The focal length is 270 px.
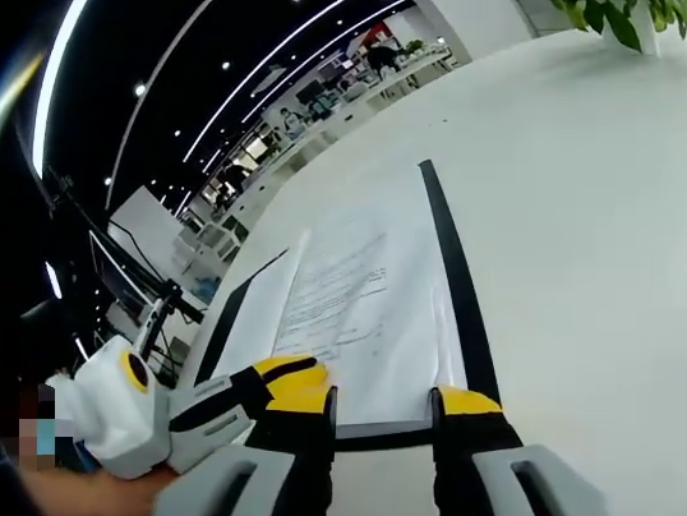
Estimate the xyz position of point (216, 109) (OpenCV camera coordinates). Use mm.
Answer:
(-2679, -3021, 4456)

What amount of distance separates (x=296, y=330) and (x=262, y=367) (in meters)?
0.062

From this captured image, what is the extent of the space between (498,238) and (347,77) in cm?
503.4

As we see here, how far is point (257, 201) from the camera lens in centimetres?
269.0

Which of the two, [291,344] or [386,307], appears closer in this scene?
[386,307]

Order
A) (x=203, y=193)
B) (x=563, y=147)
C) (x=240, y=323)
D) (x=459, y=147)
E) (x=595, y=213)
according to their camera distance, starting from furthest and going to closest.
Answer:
(x=203, y=193)
(x=240, y=323)
(x=459, y=147)
(x=563, y=147)
(x=595, y=213)

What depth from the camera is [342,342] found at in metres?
0.192

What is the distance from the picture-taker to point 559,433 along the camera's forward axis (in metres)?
0.069

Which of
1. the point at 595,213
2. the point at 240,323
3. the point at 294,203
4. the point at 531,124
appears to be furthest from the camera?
the point at 294,203

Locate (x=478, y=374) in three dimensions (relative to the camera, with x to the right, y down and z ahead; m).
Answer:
(0.069, 0.061, 0.117)

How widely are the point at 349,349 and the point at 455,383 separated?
0.276ft

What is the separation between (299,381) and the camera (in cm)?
17.2

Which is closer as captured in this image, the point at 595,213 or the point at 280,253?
the point at 595,213

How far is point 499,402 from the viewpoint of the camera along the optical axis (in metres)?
0.100

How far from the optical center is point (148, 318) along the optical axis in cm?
47.8

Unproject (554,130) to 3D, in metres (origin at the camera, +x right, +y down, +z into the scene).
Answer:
(0.213, -0.139, 0.193)

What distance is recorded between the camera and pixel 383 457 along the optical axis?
12.1 cm

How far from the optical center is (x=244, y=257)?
72.0cm

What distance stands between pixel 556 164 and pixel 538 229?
82mm

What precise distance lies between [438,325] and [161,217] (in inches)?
200.00

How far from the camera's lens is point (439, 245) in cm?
20.3

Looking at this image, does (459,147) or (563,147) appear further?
(459,147)

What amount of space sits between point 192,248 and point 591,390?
13.113ft
